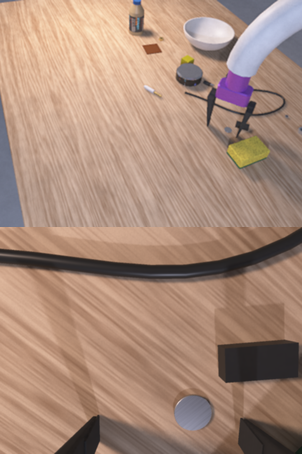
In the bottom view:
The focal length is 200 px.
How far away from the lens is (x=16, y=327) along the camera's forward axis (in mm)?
107

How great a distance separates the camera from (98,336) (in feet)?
0.355

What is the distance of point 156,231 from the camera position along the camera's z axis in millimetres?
101

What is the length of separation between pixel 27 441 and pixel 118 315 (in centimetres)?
9.1

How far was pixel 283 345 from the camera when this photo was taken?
0.323 feet

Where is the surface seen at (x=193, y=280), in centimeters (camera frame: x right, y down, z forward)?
(2.2, -3.1, 10.4)

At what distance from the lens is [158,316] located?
0.107 metres

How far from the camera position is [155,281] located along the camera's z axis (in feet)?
0.342

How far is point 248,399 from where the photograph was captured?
114 millimetres

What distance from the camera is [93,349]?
10.9cm

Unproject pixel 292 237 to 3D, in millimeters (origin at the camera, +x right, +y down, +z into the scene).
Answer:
(67, -49, 95)

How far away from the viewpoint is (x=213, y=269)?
9.7 cm

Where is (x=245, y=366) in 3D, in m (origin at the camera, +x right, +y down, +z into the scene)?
(0.047, 0.013, 0.100)
